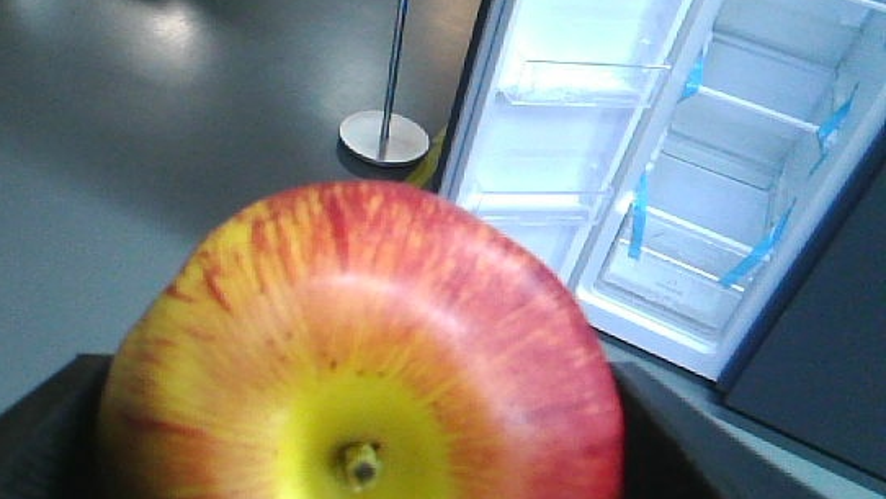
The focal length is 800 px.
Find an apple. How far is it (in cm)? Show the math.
Location: (360, 436)
Endpoints: (100, 407), (618, 407)
Span in pixels = 618 - 100 = 518 px
Real span ≈ 6.5 cm
Distance from the camera = focal length × real span / span in pixels = 800 × 6.5 / 518 = 10.0 cm
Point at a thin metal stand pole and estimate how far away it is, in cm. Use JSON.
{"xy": [389, 97], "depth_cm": 231.8}
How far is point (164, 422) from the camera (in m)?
0.095
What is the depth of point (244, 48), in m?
2.779
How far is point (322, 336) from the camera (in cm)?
9.7
